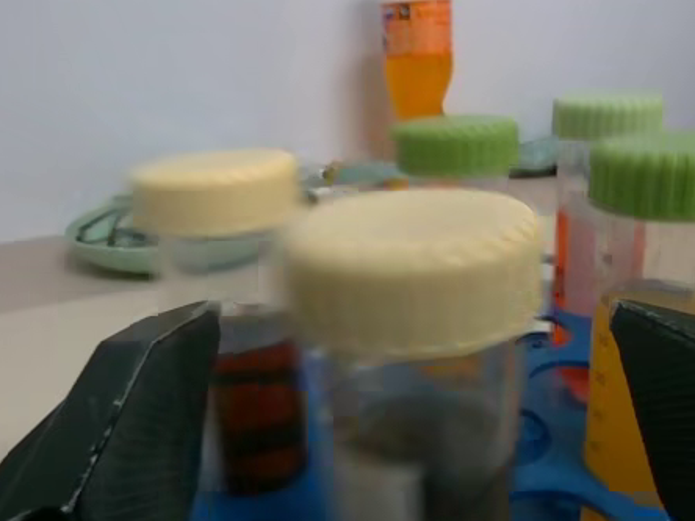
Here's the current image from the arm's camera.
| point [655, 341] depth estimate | 3.4 inches |
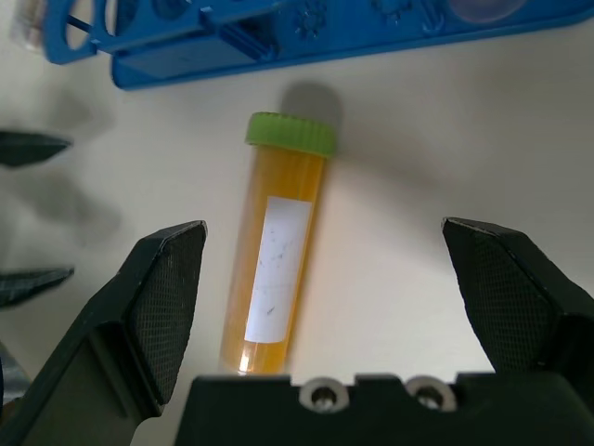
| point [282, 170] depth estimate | 5.4 inches |
